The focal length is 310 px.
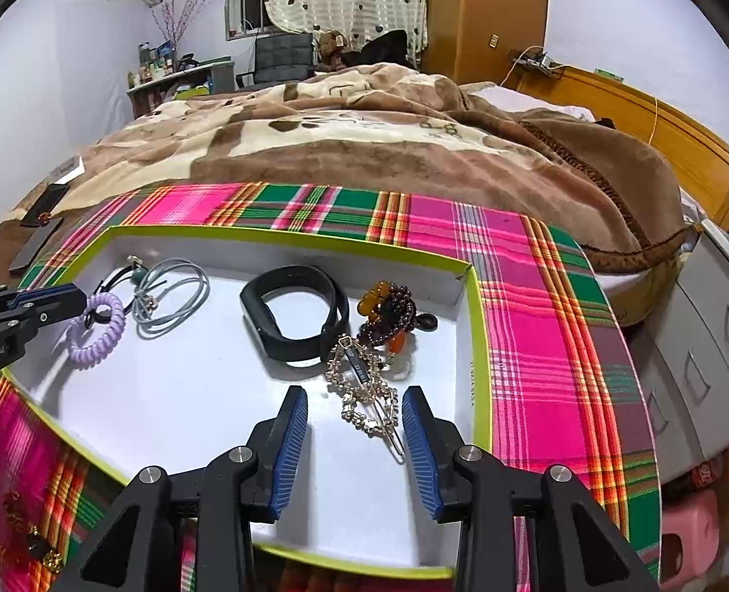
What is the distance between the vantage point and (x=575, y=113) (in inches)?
36.64

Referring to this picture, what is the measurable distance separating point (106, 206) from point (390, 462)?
433 mm

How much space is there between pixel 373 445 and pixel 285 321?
85 mm

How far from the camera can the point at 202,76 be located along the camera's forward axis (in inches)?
62.62

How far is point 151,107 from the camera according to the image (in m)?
1.62

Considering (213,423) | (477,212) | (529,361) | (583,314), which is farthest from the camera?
(477,212)

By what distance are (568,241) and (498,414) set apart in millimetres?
220

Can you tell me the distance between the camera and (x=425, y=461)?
0.265ft

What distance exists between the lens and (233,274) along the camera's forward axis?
0.19 meters

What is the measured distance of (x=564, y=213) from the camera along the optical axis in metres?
0.43

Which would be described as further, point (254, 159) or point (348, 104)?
point (348, 104)

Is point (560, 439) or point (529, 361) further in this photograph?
point (529, 361)

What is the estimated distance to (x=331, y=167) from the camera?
47.7 centimetres

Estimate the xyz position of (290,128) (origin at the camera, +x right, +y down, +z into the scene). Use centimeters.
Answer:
(-16.1, -37.9, 60.9)

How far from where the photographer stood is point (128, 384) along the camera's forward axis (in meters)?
0.13

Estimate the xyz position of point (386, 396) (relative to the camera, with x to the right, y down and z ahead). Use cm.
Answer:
(1.0, 4.7, 13.8)

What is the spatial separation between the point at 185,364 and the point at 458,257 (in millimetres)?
196
